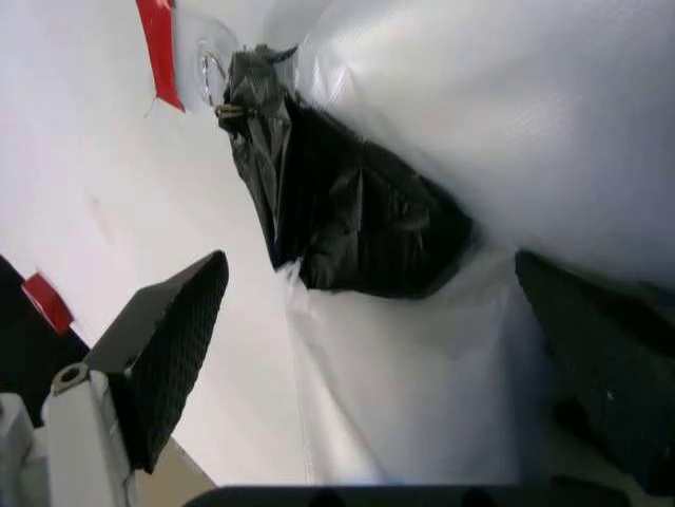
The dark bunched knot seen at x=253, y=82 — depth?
It's 130 mm away.
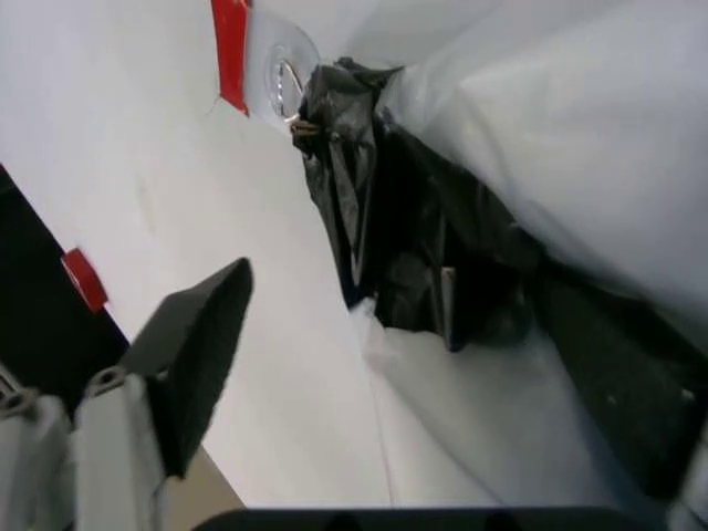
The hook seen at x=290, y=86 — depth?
It's 181 mm away.
